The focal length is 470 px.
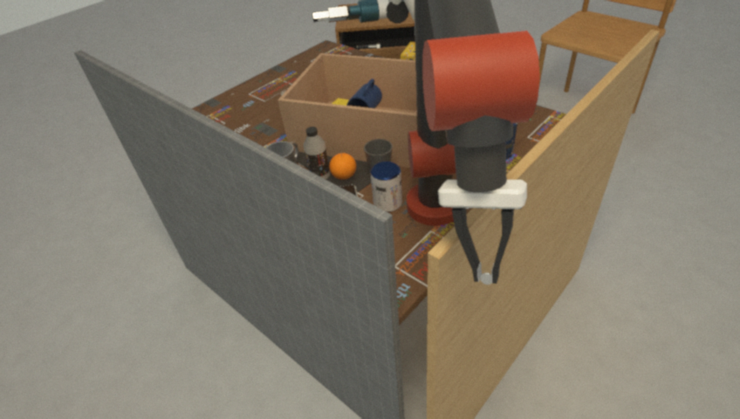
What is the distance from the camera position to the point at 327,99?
5.266 ft

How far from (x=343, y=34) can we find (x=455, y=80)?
75.99 inches

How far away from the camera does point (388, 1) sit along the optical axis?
1537 millimetres

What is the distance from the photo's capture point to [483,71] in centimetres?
52.1

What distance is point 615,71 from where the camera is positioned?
105.2 centimetres

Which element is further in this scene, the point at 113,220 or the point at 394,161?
the point at 113,220

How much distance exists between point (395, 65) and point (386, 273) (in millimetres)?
836

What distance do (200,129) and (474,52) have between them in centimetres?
69.5

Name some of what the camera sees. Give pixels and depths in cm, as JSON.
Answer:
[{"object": "bottle", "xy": [316, 154], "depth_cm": 124.6}, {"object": "mug", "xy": [367, 95], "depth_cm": 131.0}, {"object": "can", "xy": [387, 186], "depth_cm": 113.7}]

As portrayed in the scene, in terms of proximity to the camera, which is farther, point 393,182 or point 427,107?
point 393,182

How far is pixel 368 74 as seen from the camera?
150.0 centimetres

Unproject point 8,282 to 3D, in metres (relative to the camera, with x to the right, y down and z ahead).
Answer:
(-1.517, 0.306, 1.982)

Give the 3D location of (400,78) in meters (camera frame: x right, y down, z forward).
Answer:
(0.094, -0.409, 1.471)

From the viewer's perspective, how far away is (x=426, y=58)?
57.1 cm

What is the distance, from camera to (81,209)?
230.4 centimetres

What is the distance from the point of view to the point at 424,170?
3.443ft

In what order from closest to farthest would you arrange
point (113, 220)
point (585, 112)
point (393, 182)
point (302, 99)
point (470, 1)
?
point (470, 1)
point (585, 112)
point (393, 182)
point (302, 99)
point (113, 220)

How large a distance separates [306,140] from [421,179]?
1.103 ft
